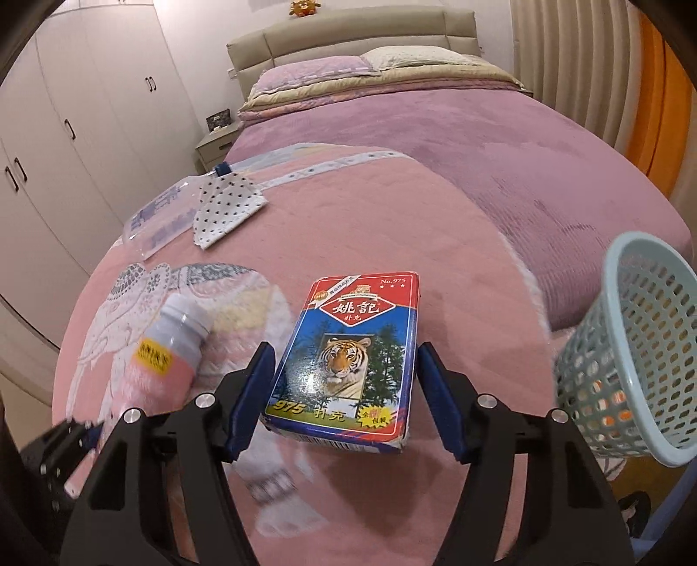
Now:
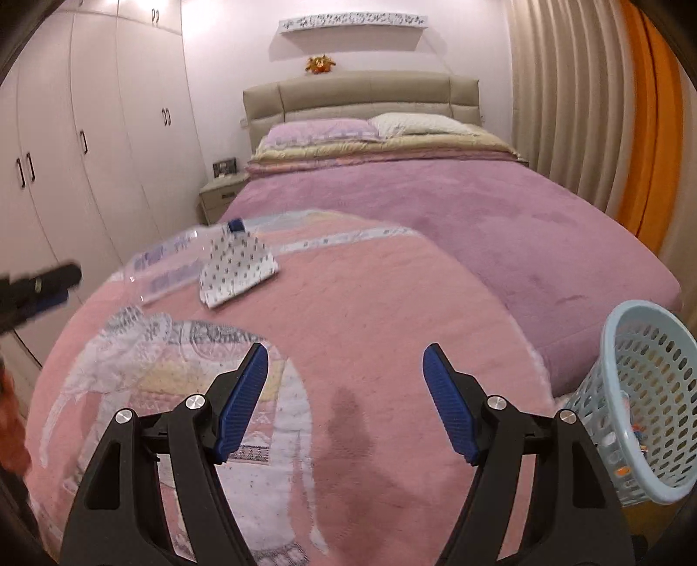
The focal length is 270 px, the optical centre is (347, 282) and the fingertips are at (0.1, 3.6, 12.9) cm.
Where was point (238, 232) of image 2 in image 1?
[226, 175]
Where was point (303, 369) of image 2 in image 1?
[290, 293]
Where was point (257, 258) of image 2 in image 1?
[245, 196]
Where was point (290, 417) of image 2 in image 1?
[277, 340]
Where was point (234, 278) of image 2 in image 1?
[225, 218]
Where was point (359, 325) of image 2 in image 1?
[344, 246]
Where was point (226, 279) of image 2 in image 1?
[217, 220]
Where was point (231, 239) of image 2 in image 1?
[218, 182]
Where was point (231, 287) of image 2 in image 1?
[222, 226]
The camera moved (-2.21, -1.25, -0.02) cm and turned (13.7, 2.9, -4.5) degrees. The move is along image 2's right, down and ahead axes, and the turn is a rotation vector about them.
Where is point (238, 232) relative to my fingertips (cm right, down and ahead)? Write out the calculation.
In image 1: (226, 175)
Lens distortion: too large to triangulate
Estimated depth ≈ 28.1 cm
Right of the camera ≈ -12.3 cm
Down from the camera ≈ -5.6 cm
From the fingertips = (right, down, depth) - fingertips = (-12.3, -5.6, 28.1) - (0.1, 3.6, 12.9) = (-12.4, -9.2, 15.2) cm
Between the fingers? no
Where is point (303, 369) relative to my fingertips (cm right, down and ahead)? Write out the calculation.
In image 1: (290, 293)
Lens distortion: small
Without the rotation = (290, 293) rotated by (-13.7, -2.9, 4.5) degrees = (270, 355)
Parallax in x = 270 - 303 = -33 px
Pixels from centre = 270 - 347 = -77 px
Depth = (focal length · move right - pixels from centre · move ahead) / parallax = (270 · (-2.21) - (-77) · (-0.02)) / (-33) = (-596.7 - 1.54) / (-33) = -598.24 / (-33) = 18.1 cm
Right of the camera ≈ -3.1 cm
Down from the camera ≈ 6.2 cm
From the fingertips = (right, down, depth) - fingertips = (-3.1, 6.2, 18.1) - (0.1, 3.6, 12.9) = (-3.2, 2.6, 5.2) cm
Between the fingers? no
